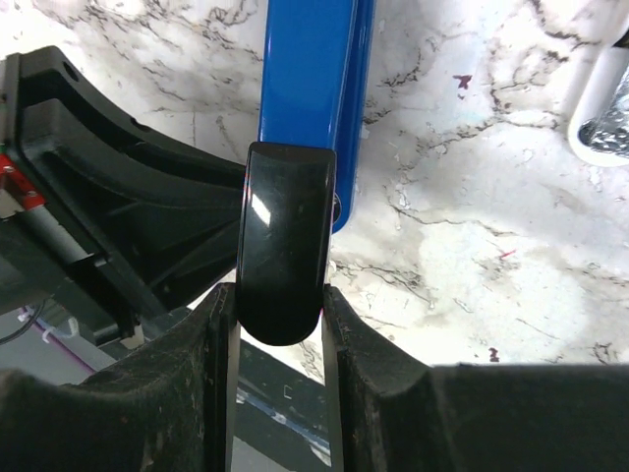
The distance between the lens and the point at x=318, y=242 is 121 mm.
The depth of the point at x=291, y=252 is 122 mm.
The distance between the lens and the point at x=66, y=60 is 148 mm.
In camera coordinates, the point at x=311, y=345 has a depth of 276 mm.
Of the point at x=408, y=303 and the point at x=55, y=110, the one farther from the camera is the point at x=408, y=303.
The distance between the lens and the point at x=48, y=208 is 127 mm.
